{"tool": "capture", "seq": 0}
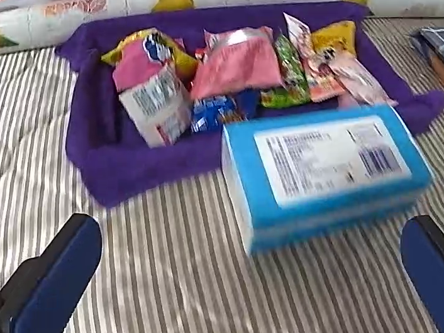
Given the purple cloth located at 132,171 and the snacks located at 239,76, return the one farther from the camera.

The snacks.

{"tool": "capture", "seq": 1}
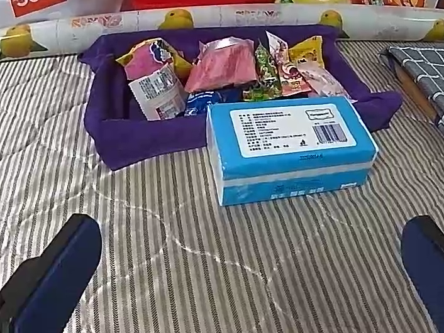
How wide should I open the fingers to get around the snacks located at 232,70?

7.9 centimeters.

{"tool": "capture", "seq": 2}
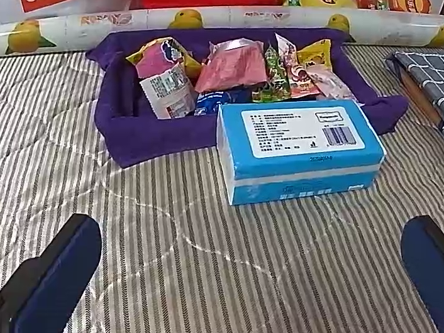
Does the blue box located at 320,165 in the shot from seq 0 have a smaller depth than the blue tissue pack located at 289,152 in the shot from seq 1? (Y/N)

Y.

